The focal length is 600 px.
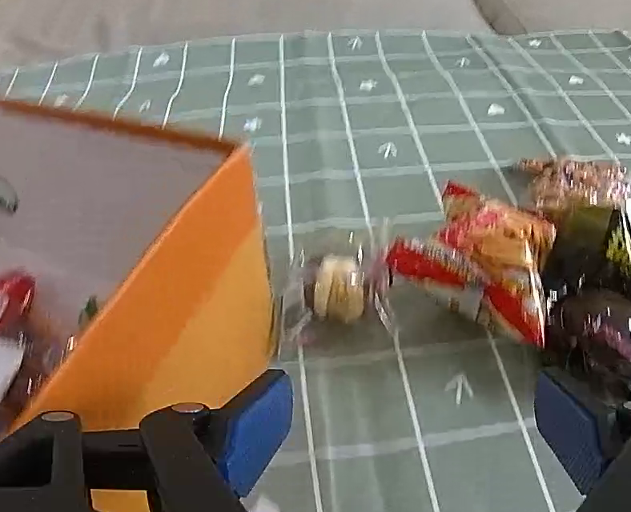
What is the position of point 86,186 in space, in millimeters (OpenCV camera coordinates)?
(-111, -32, 273)

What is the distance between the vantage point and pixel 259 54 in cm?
54.0

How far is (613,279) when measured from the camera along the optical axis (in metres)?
0.26

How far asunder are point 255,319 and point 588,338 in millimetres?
150

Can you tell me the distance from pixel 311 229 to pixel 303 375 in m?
0.10

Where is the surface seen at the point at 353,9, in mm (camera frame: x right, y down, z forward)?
(35, -264, 602)

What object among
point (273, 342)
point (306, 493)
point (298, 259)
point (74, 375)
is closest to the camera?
point (74, 375)

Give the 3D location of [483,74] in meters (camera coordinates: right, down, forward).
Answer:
(0.145, -0.161, 0.495)

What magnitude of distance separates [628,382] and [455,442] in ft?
0.28

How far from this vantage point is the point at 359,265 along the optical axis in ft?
0.94

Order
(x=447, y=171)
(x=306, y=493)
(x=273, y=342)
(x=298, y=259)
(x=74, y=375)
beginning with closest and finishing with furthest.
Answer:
(x=74, y=375) < (x=306, y=493) < (x=273, y=342) < (x=298, y=259) < (x=447, y=171)

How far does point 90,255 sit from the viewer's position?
31.1 centimetres

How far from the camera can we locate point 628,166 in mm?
386

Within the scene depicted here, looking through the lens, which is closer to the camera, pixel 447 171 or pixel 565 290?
pixel 565 290

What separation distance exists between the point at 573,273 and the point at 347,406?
0.12 meters

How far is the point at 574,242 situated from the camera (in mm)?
267

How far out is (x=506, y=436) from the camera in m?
0.25

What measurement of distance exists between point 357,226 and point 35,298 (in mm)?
191

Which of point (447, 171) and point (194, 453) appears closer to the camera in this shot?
point (194, 453)

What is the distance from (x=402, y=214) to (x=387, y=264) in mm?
85

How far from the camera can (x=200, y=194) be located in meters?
0.19

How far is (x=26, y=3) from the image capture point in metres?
0.70
